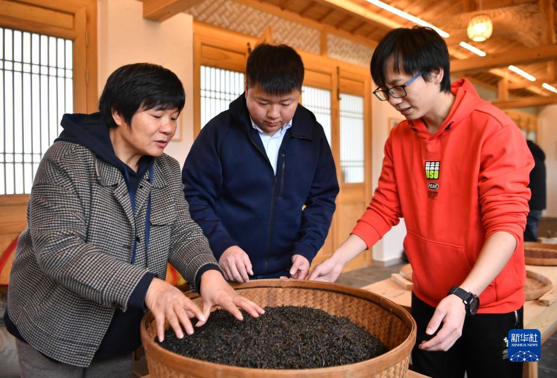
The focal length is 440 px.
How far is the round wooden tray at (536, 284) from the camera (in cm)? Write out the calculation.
Edge pixels: (529, 270), (529, 301)
Real size ≈ 14.0 cm
Apparent size = 301 - 270 = 31 px
Distance = focal length · real size / apparent size = 440 · 14.0 / 31 = 198.7 cm
